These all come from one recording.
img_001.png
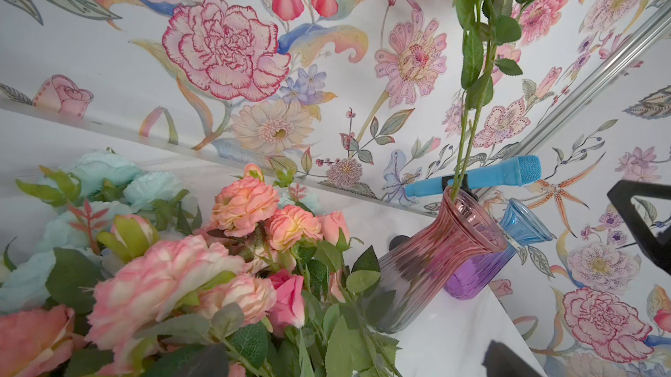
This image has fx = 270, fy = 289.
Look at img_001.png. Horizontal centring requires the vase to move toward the left.
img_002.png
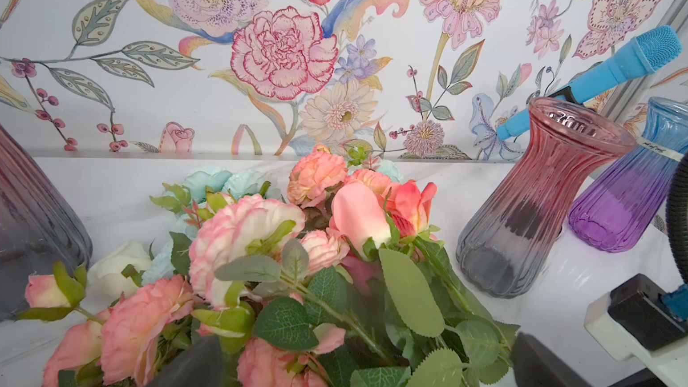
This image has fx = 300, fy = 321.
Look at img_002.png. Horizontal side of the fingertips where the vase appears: left
